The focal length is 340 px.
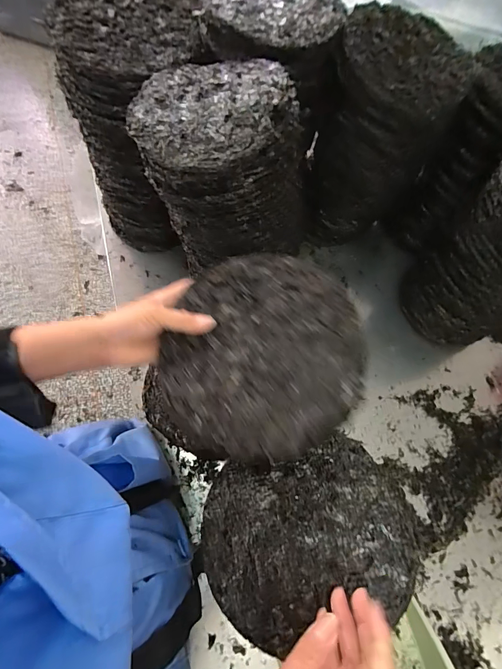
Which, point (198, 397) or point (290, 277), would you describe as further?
point (290, 277)

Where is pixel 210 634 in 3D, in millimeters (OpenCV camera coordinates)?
(-61, 452, 497)

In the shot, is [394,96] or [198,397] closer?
[198,397]

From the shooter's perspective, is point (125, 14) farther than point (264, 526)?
Yes

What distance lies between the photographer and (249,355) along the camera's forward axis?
33.1 centimetres

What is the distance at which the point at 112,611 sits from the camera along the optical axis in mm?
199

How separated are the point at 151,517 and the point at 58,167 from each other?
2.215m

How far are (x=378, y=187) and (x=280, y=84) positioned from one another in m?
0.308

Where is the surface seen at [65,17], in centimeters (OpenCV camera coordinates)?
(-25.3, -43.1, 48.7)

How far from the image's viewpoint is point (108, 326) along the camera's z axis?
0.329m

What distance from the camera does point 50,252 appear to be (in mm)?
1722

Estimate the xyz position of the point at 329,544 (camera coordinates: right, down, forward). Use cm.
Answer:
(7.3, 19.6, 31.1)

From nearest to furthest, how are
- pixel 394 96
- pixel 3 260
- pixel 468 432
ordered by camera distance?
pixel 394 96 < pixel 468 432 < pixel 3 260

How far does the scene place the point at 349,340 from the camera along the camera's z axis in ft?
1.032

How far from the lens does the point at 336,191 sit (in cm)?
70.9

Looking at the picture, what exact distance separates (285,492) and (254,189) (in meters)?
0.352

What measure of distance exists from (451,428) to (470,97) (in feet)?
1.783

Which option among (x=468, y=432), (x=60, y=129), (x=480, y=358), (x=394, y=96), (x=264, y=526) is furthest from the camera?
(x=60, y=129)

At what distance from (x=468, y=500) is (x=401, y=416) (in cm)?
17.3

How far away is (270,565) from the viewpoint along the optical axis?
0.998 feet

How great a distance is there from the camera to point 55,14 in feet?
1.594

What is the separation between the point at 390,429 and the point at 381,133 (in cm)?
50.4

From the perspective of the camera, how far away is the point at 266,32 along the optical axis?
0.473 meters
